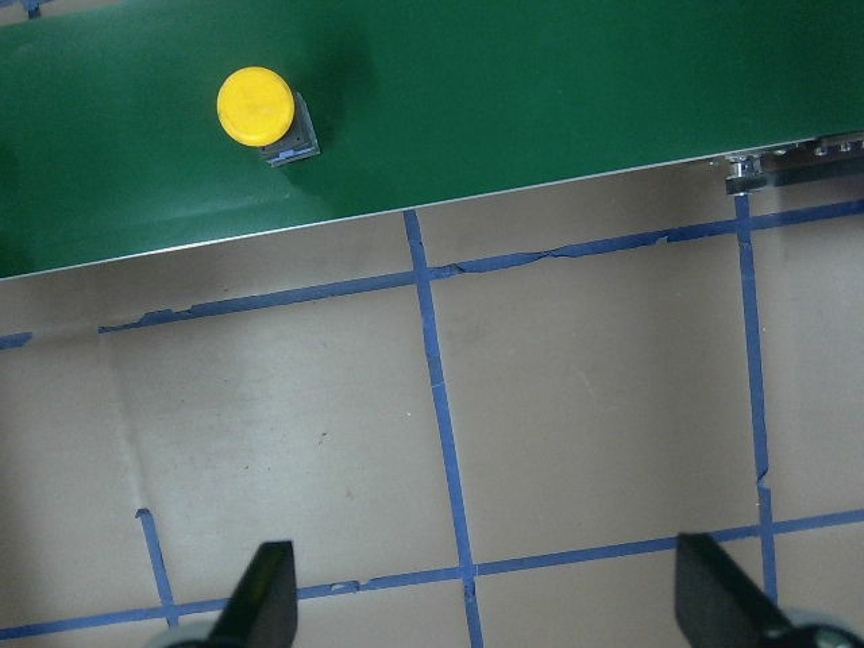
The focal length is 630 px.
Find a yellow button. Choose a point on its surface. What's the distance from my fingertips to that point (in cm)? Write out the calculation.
Where the fingertips would meet: pixel (480, 550), depth ≈ 16.0 cm
Yellow button: pixel (257, 100), depth ≈ 33.6 cm
Forward = object depth − fingertip depth = 33.6 − 16.0 = 17.6 cm
Right of the fingertips ≈ -10.7 cm
Down from the fingertips ≈ -17.7 cm
Straight-line distance = √(forward² + right² + down²) = √(17.6² + (-10.7)² + (-17.7)²) = 27.2 cm
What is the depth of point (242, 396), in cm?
48.4
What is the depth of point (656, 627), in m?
0.506
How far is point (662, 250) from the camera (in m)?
0.462
